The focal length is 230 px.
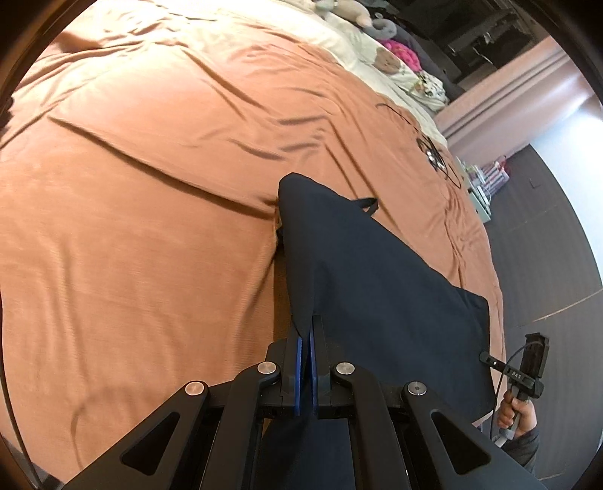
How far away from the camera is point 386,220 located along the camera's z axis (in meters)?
0.334

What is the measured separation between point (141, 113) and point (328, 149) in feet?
0.907

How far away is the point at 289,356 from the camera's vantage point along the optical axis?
88 mm

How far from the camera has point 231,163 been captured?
0.225 m

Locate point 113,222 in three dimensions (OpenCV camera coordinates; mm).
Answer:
(-149, -31, 137)

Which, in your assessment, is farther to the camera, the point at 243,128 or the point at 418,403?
the point at 243,128

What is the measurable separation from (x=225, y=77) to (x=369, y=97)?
1.471ft

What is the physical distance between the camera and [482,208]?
1268mm

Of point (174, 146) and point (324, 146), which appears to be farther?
point (324, 146)

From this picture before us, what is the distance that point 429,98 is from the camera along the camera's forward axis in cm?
107.4

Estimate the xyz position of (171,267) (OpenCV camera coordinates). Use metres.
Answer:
(-0.099, 0.004, 0.157)

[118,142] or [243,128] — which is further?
[243,128]

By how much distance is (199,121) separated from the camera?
0.732ft

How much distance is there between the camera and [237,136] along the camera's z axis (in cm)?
24.5

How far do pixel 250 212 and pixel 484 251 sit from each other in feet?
2.433

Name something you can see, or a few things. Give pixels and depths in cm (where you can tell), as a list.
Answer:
- dark navy pants (361,270)
- bed (132,195): 15.3 cm

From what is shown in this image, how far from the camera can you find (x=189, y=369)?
0.448 ft

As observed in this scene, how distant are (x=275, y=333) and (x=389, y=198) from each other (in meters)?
0.301
